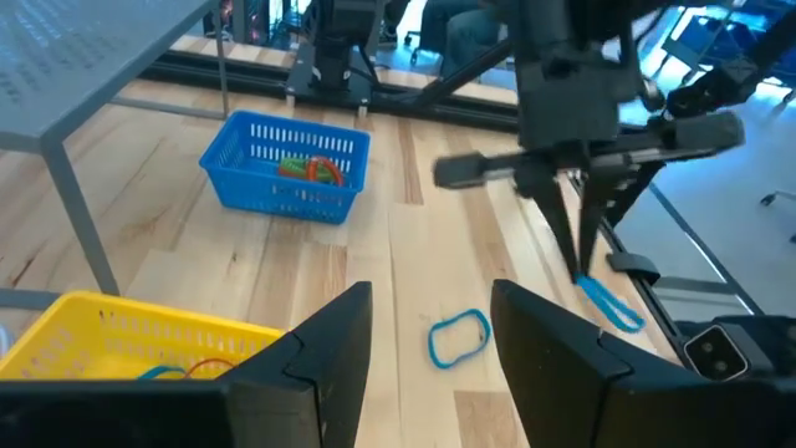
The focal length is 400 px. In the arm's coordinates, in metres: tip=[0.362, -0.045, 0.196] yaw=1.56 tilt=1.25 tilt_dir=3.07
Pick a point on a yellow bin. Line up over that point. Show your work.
Yellow bin: pixel (101, 336)
Spot straight below the gripper: below the image
Offset right in the image ≈ -0.183 m
Offset up in the image ≈ 0.088 m
Image right, in the arm's axes = (cos(yaw), sin(yaw)) = (cos(1.56), sin(1.56)) = (0.011, 1.000)
Image up, in the arm's axes = (-sin(yaw), cos(yaw)) = (-1.000, 0.011)
Move = offset right × image right + offset up × image up = -0.183 × (0.011, 1.000) + 0.088 × (-1.000, 0.011) = (-0.090, -0.182) m
New position = tip + move = (0.362, -0.045) + (-0.090, -0.182) = (0.272, -0.227) m
Length of the move = √((-0.090)² + (-0.182)²) = 0.203 m
Lined up to begin with (within 0.02 m)? 0.203 ≥ 0.02, so no
